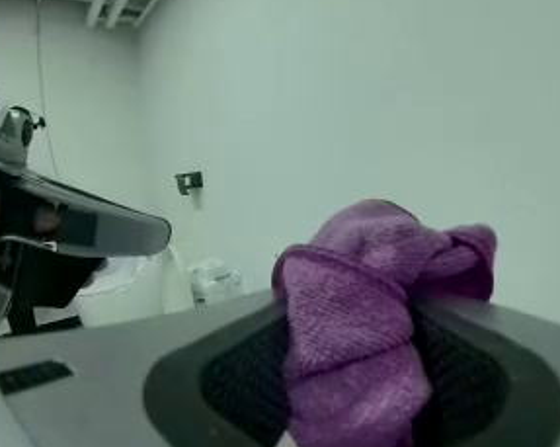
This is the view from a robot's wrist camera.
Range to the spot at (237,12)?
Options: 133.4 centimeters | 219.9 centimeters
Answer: 133.4 centimeters
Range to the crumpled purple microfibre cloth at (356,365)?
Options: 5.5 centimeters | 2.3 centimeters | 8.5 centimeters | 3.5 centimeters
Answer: 8.5 centimeters
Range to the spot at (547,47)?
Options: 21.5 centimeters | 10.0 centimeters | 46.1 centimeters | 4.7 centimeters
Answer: 46.1 centimeters
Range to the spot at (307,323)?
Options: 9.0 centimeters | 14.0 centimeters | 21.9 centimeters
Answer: 9.0 centimeters
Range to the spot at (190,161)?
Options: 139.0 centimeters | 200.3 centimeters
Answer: 200.3 centimeters
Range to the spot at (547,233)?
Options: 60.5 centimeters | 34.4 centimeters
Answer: 60.5 centimeters
